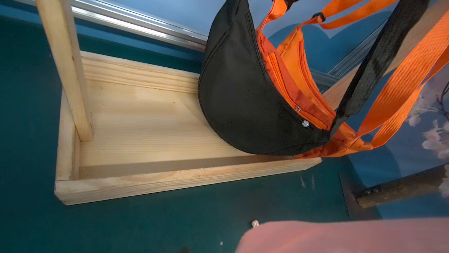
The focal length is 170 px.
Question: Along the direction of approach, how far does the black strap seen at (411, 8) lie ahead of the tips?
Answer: It's 15.5 cm.

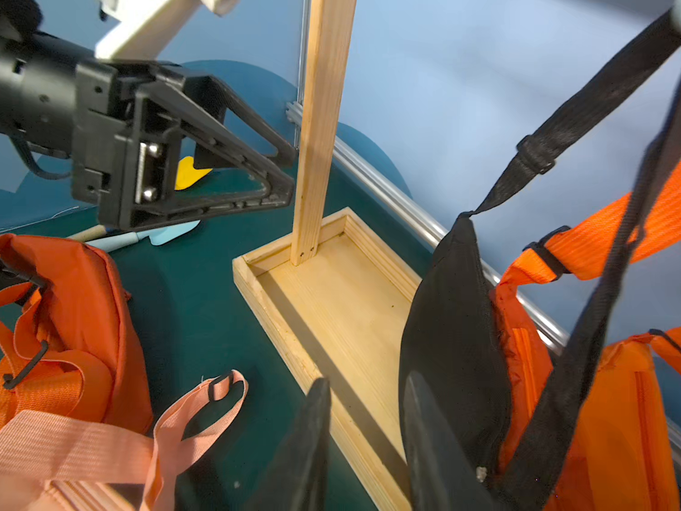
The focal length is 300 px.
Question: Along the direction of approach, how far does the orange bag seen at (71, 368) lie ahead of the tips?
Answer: It's 14.6 cm.

